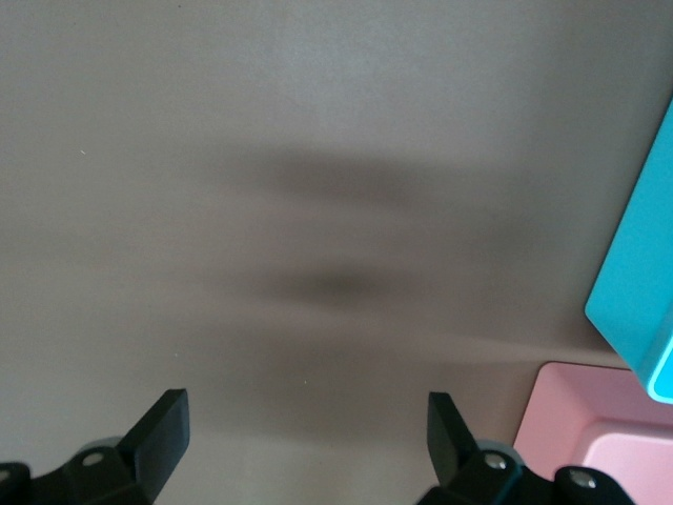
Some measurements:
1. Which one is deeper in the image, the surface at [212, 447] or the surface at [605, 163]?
the surface at [212, 447]
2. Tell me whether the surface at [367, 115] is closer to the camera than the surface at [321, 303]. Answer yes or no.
yes
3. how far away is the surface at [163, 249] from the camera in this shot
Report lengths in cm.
roughly 35.1 centimeters
